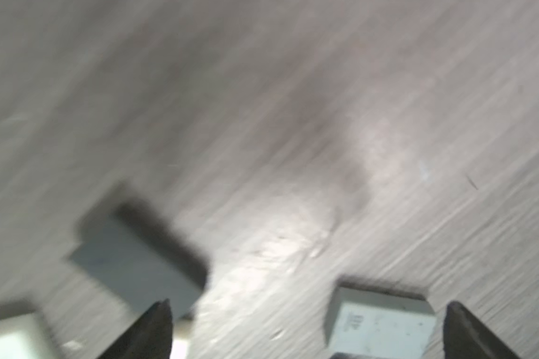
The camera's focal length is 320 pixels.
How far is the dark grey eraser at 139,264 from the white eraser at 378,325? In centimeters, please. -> 10.0 cm.
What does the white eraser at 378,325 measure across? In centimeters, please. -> 2.6 cm.
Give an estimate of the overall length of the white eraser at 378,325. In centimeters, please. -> 4.7 cm.
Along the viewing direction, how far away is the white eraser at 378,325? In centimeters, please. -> 13.6 cm.
